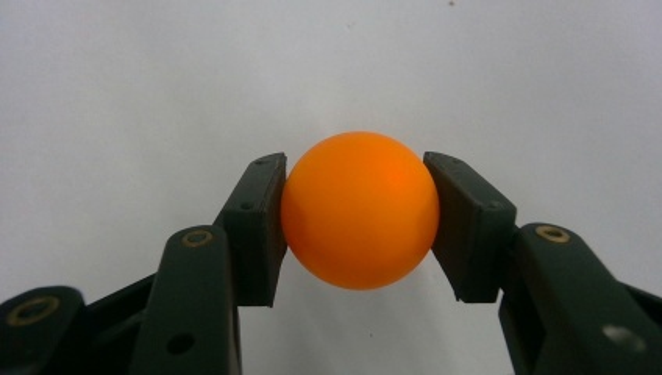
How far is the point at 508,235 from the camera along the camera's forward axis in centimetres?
7.6

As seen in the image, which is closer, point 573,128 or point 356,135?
point 356,135

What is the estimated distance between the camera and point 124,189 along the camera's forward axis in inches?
6.09

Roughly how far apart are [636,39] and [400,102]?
0.107 m

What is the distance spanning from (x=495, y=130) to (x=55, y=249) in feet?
0.676

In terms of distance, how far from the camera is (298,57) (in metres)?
0.155

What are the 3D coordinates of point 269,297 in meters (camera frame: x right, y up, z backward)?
(-0.015, -0.027, -0.081)

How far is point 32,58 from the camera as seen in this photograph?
160 millimetres

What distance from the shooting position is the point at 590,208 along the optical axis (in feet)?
0.480

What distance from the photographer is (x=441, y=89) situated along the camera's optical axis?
151 mm

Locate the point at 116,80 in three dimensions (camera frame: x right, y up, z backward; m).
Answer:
(-0.100, 0.050, -0.158)

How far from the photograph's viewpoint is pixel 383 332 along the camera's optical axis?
147 mm

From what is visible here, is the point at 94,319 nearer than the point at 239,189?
Yes

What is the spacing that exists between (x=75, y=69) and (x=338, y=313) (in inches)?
6.54

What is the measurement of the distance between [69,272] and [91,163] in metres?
0.051

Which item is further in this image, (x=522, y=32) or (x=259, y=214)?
(x=522, y=32)

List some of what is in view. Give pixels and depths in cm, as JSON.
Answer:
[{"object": "orange ball", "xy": [359, 210], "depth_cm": 8.3}]

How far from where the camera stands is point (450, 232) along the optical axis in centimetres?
8.7
